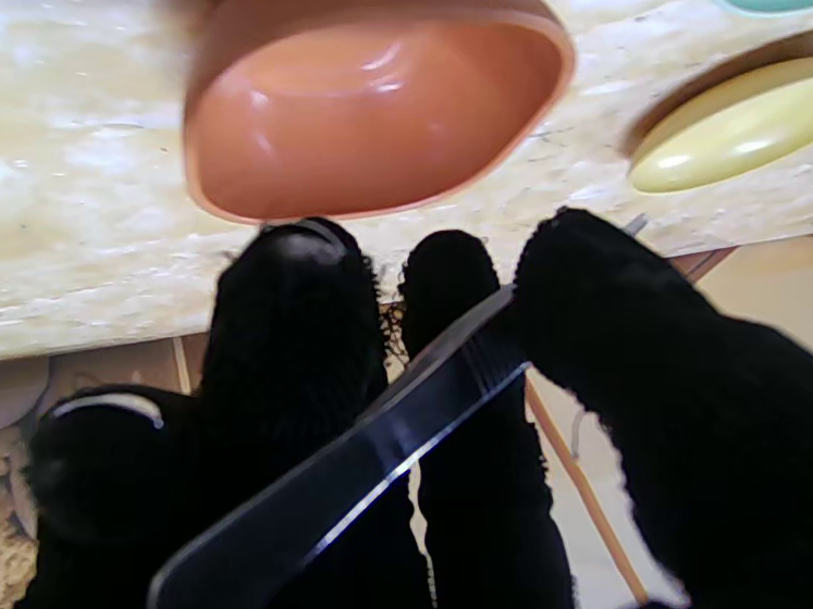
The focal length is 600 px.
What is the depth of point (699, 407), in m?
0.063
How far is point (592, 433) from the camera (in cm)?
51.4
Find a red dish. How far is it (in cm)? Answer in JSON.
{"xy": [371, 90], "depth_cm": 18.1}
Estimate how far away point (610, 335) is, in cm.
7.3
